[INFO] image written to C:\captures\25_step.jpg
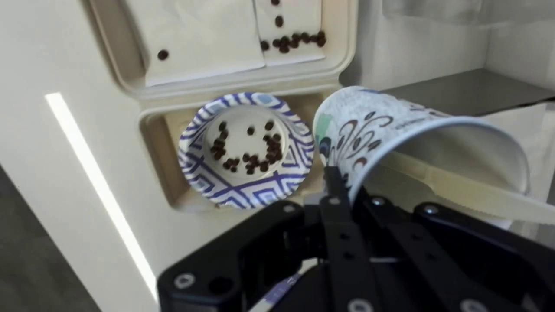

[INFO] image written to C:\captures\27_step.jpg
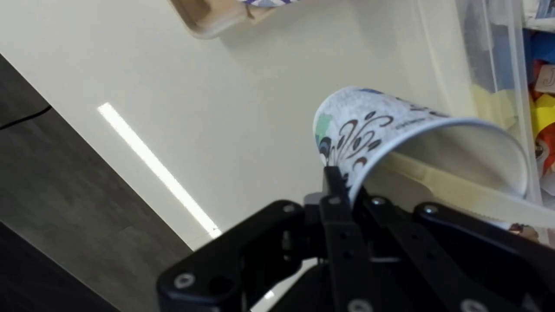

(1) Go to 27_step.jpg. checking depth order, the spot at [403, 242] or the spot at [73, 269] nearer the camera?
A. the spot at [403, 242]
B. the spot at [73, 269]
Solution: A. the spot at [403, 242]
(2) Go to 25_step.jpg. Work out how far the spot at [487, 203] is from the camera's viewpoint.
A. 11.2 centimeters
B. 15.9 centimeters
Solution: B. 15.9 centimeters
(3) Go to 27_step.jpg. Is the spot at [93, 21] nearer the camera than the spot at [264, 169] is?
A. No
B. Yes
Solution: B. Yes
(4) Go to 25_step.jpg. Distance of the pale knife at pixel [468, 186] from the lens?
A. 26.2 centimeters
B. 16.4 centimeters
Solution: B. 16.4 centimeters
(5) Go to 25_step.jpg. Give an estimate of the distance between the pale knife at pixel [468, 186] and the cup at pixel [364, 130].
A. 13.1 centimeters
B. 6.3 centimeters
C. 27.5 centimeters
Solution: B. 6.3 centimeters
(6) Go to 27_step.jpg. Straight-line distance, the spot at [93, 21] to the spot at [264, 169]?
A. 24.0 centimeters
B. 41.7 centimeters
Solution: A. 24.0 centimeters
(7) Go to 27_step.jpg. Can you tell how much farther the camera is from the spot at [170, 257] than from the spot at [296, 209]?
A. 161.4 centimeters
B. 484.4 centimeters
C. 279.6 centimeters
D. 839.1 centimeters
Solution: A. 161.4 centimeters
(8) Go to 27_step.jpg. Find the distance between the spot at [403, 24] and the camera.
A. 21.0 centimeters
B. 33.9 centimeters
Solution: B. 33.9 centimeters
